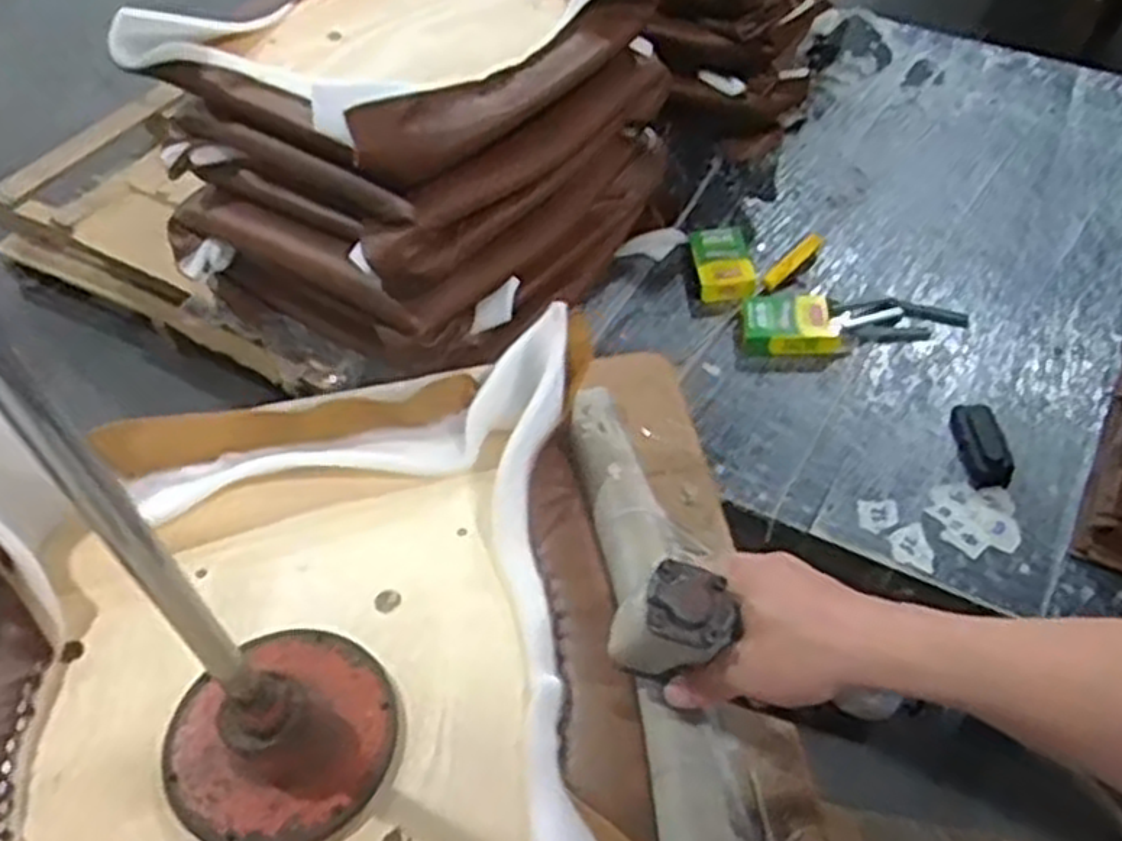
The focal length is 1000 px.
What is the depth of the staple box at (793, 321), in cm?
131.2
